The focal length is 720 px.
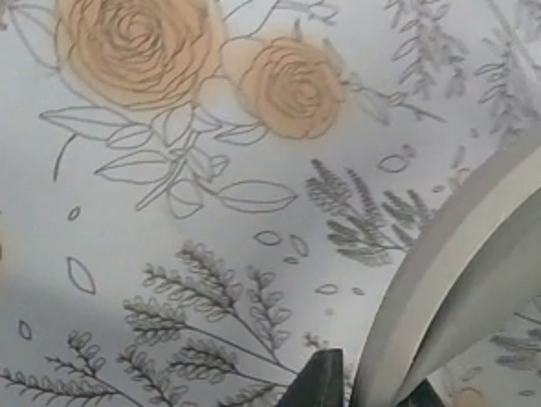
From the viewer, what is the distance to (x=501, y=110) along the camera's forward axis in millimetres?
215

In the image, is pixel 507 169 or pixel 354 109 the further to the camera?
pixel 354 109

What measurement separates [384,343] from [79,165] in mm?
97

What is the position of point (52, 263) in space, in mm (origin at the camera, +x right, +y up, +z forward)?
(-51, -15, 178)

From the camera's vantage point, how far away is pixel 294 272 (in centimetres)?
19.4

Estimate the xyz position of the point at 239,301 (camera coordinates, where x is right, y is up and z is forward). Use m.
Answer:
(-0.008, -0.026, 0.189)

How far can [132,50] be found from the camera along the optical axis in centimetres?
18.7

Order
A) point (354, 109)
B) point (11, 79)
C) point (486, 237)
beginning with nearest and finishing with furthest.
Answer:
point (486, 237), point (11, 79), point (354, 109)

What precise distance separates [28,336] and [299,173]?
7.8 cm

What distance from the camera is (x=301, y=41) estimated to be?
199mm

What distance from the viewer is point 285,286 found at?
193 mm

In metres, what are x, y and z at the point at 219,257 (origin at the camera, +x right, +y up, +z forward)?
(-0.013, -0.014, 0.189)

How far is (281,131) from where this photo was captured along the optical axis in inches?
7.70

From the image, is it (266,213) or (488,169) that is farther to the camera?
(266,213)

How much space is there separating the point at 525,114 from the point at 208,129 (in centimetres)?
9.7

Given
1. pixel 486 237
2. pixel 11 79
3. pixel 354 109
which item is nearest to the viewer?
pixel 486 237

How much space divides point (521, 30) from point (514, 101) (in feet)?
0.073

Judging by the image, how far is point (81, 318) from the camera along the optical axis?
0.179 m

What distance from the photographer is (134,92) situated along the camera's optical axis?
186 millimetres

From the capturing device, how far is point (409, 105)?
0.206 meters

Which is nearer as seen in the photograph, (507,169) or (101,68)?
(507,169)
